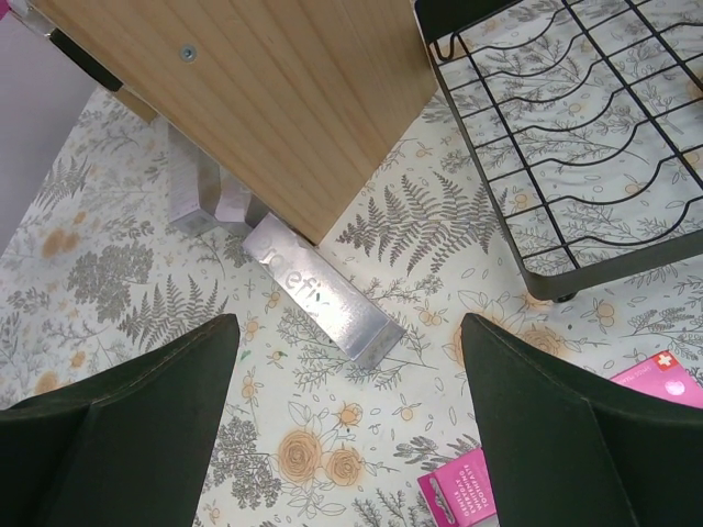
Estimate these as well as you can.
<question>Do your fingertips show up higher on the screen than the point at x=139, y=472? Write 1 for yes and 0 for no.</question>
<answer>1</answer>
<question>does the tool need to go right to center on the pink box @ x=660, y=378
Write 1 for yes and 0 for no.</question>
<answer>1</answer>
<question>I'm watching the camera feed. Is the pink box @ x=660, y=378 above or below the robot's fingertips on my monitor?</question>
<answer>below</answer>
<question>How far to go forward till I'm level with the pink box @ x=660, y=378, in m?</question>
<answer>0.03 metres</answer>
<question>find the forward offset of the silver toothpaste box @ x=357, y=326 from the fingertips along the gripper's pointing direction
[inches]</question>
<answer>4 inches</answer>
